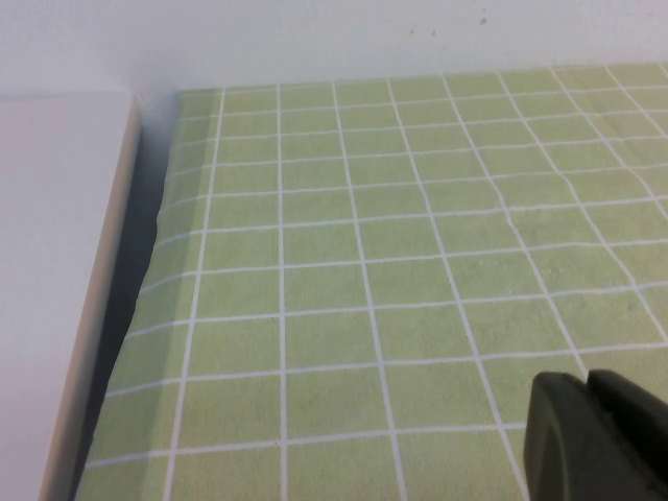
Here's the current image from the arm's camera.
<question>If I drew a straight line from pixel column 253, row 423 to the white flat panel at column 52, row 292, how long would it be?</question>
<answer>Roughly 18.2 centimetres.</answer>
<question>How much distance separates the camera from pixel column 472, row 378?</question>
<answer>Roughly 35.2 centimetres.</answer>
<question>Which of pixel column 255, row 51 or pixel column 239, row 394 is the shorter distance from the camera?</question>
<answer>Pixel column 239, row 394.</answer>
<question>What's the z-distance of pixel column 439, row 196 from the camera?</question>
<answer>Roughly 49.5 centimetres.</answer>
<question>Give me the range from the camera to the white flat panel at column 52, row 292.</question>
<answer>Roughly 42.2 centimetres.</answer>
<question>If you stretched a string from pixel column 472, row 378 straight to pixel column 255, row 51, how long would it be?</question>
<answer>Roughly 42.4 centimetres.</answer>
